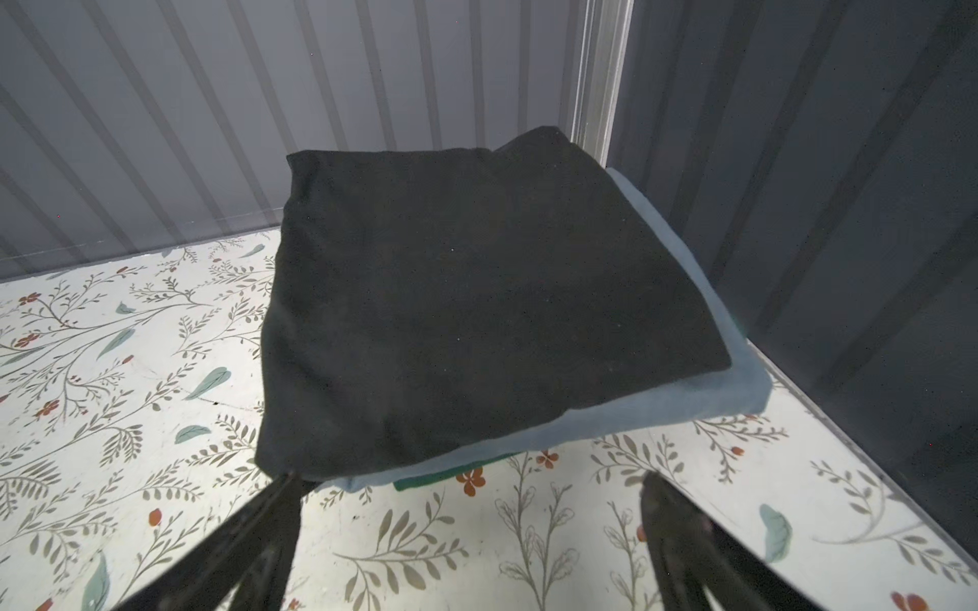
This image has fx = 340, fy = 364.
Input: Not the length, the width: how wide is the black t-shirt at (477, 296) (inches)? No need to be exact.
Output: 10 in
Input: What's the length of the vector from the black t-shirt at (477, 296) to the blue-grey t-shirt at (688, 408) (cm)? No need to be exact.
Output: 12 cm
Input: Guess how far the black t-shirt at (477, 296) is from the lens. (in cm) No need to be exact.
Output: 19 cm
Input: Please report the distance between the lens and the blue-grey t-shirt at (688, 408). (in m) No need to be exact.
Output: 0.17 m
